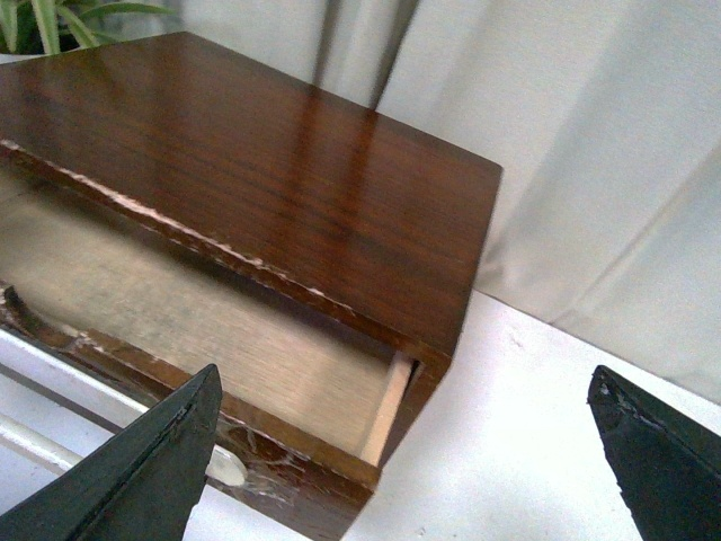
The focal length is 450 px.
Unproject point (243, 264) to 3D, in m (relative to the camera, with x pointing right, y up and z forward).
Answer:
(-0.061, 0.006, 0.236)

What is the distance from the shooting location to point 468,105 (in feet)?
1.503

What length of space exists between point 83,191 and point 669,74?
458 mm

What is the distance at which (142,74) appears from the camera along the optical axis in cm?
36.8

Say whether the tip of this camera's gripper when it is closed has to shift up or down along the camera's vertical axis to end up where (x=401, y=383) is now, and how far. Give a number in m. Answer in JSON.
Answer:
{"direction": "down", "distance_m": 0.036}

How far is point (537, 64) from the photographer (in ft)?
1.375

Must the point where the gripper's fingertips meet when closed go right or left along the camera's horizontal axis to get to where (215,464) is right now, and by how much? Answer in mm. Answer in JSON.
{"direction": "left", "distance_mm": 74}

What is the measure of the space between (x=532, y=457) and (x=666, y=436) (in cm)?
42.7

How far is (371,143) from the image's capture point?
38.8 centimetres

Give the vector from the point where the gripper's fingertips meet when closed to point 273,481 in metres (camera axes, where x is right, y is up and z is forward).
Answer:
(-0.047, -0.070, 0.101)

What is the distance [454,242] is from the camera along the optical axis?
30.8cm

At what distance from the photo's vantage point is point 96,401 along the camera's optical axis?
0.213m

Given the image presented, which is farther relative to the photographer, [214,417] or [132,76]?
[132,76]

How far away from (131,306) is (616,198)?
0.457 metres

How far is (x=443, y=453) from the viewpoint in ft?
1.415

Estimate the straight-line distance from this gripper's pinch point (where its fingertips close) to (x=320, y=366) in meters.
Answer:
0.205

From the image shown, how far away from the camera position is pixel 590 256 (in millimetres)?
509

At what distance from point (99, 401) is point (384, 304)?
0.479 ft

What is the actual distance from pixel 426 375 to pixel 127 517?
18.0cm

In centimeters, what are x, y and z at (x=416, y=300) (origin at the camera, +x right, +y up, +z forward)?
(3.1, -1.3, 24.8)

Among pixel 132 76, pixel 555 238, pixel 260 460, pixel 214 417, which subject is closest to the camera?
pixel 214 417

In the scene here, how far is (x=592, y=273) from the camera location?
0.522 metres

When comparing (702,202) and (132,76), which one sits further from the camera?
(702,202)

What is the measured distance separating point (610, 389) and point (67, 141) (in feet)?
1.006

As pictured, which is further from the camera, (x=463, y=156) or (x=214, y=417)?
(x=463, y=156)

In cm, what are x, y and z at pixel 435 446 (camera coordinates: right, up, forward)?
(7.2, -16.6, 43.5)

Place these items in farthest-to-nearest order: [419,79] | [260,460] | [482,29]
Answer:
[419,79] > [482,29] > [260,460]
